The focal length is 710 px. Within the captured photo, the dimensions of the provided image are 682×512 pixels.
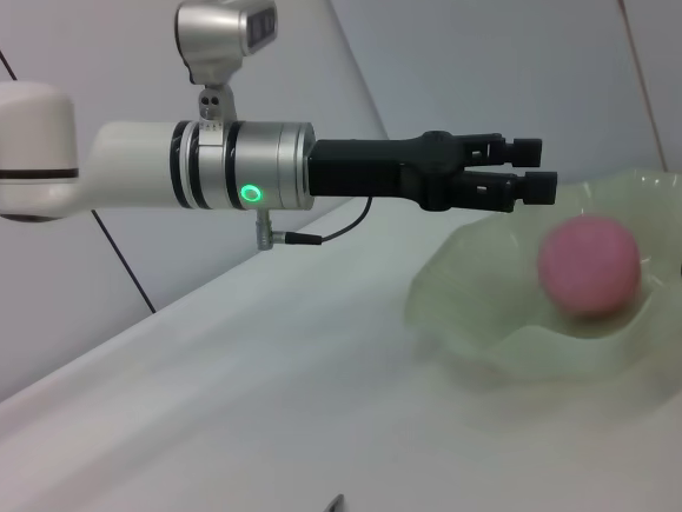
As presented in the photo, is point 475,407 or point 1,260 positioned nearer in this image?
point 475,407

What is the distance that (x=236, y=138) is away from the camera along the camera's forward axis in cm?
42.1

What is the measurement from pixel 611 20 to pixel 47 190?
0.412 meters

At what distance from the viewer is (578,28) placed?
560 mm

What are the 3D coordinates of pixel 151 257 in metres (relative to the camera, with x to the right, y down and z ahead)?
(-0.222, 0.001, 0.843)

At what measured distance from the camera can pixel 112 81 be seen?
0.784 meters

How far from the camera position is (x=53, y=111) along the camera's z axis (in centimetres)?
43.1

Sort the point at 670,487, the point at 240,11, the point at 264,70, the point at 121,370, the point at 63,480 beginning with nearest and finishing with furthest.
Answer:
1. the point at 670,487
2. the point at 240,11
3. the point at 63,480
4. the point at 121,370
5. the point at 264,70

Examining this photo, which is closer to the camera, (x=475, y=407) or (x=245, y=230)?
(x=475, y=407)

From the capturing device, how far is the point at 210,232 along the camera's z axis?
2.836ft

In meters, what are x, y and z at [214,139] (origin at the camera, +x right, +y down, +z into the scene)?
(-0.073, -0.068, 0.418)

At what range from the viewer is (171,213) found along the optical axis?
84.1 cm

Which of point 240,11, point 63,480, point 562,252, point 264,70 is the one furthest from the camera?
point 264,70

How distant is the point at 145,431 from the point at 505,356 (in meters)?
0.328

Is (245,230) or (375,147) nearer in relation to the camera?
(375,147)

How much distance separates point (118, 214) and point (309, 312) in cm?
28.2

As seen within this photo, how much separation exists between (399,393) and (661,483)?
0.621 feet

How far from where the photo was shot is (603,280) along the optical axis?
0.417m

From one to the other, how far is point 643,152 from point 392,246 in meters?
0.261

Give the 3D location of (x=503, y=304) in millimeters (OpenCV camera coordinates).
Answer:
(119, 35, 518)

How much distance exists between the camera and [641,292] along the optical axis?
443 mm

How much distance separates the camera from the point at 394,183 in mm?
424

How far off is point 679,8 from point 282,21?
1.594ft
